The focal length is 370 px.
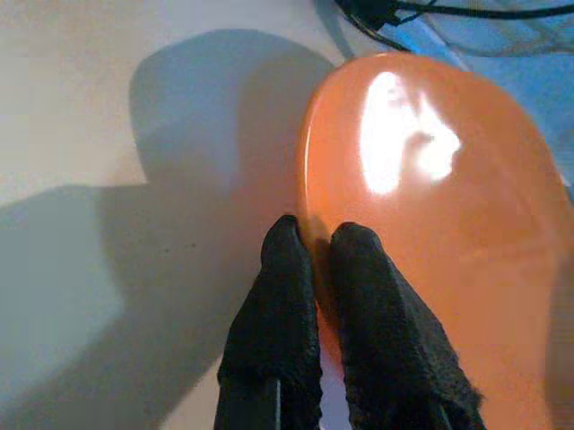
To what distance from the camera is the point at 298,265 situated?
2.97 inches

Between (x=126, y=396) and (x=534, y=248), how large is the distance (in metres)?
0.207

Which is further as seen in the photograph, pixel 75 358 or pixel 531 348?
pixel 531 348

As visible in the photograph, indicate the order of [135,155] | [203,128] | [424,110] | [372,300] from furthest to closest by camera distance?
[424,110]
[203,128]
[135,155]
[372,300]

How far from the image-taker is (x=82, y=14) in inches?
4.96

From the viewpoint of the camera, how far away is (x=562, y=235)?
0.207 m

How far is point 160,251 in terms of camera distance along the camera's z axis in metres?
0.101

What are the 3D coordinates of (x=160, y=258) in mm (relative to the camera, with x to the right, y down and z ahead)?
(-35, 10, 100)

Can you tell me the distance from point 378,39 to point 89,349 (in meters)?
0.330

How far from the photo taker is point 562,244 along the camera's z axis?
0.673ft

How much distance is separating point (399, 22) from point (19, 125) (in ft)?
1.188

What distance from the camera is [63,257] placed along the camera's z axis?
0.286 ft

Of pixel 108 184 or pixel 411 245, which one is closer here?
pixel 108 184

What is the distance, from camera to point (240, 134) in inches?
5.57

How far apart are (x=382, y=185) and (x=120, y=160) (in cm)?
9.3

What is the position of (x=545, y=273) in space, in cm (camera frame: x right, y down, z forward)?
(13.7, 2.8, 19.1)

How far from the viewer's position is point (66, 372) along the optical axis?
0.254 ft

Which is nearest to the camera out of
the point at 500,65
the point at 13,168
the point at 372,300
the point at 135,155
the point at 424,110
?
the point at 372,300

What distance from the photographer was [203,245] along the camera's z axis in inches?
4.27

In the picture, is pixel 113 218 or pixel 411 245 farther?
pixel 411 245

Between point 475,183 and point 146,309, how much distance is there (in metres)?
0.171

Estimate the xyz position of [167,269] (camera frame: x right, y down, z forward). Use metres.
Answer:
(-0.033, 0.013, 0.099)

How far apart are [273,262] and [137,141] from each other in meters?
0.066
